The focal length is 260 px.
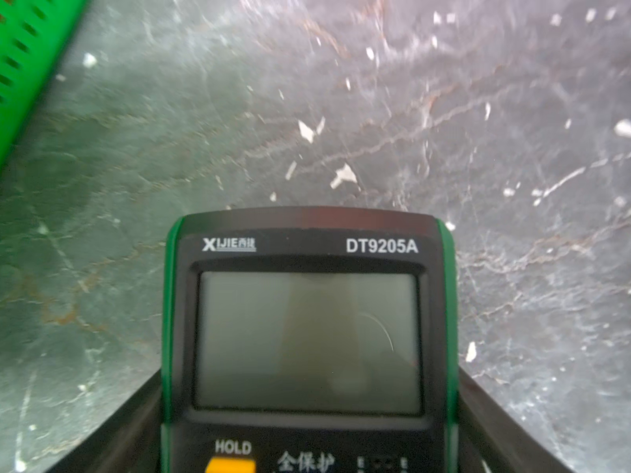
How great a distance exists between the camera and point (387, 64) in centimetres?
10.8

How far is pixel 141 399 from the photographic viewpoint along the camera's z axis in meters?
0.072

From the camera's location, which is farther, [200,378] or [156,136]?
[156,136]

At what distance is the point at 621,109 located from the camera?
10.3 centimetres

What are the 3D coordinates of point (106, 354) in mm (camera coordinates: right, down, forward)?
(-87, 46, 109)

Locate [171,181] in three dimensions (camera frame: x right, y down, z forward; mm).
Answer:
(-62, -22, 111)

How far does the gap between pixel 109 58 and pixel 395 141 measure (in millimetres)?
134

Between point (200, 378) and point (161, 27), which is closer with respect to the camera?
point (200, 378)

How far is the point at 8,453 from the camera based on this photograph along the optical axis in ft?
0.357

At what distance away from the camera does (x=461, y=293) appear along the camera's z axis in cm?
10.2

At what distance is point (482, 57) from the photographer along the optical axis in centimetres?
10.7

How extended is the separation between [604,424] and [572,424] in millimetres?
10

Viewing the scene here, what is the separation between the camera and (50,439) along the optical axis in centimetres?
10.8

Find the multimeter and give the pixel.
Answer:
(308, 311)

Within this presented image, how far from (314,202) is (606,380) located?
0.394 feet

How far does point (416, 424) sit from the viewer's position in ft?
0.212

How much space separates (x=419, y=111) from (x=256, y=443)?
0.381 feet

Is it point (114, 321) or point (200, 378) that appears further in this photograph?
point (114, 321)
